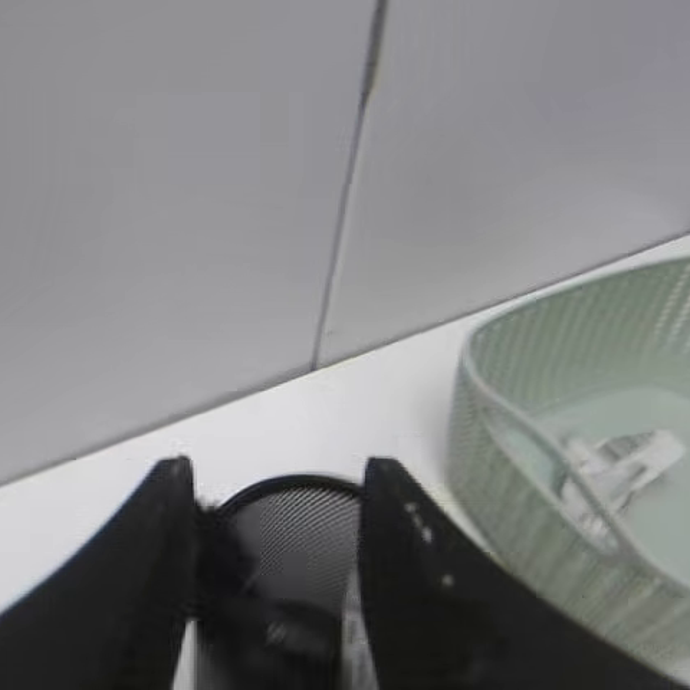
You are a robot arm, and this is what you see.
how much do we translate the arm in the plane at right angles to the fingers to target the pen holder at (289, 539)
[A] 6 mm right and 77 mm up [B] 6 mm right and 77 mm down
[B]
